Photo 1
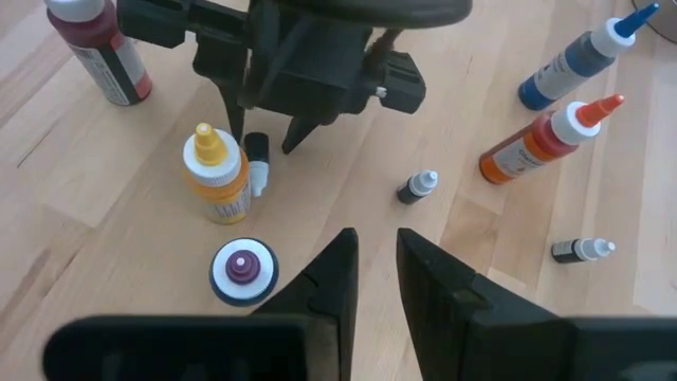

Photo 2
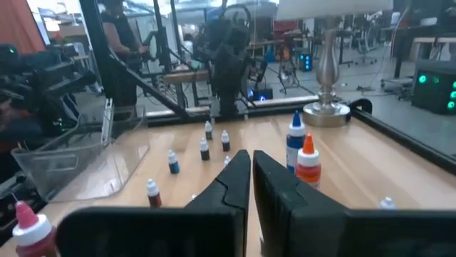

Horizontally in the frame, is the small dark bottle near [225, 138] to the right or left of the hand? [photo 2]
Left
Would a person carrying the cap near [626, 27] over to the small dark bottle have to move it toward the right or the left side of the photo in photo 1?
Left
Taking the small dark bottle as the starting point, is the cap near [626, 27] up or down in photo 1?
Up
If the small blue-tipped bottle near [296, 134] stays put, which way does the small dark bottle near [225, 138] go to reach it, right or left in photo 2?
Right
